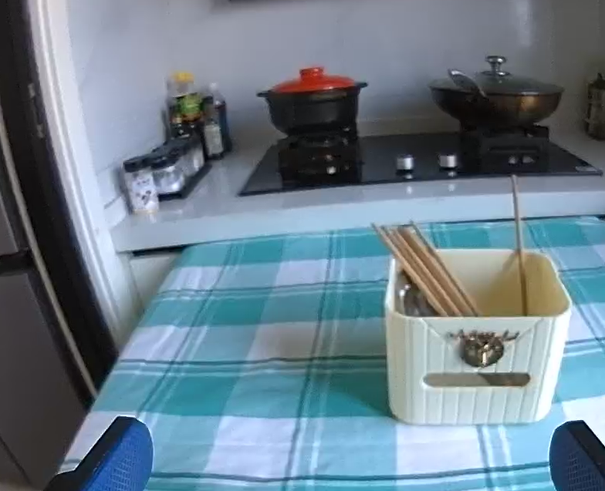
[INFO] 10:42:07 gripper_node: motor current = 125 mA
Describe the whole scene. A cream plastic holder with chopsticks stands on a teal and white checked cloth in a kitchen. Behind it, two lidded cooking vessels sit on a black stove, with bottles and seasoning jars to the left. Two blue gripper tips show at the bottom corners.
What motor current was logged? The logged motor current was 125 mA.
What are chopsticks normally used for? They are normally used for picking up and eating food.
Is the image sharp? No, it looks somewhat soft and blurry, especially in the background.
Which has more distance from the camera: the lidded wok @ 498,97 or the spot at 182,415? the lidded wok @ 498,97
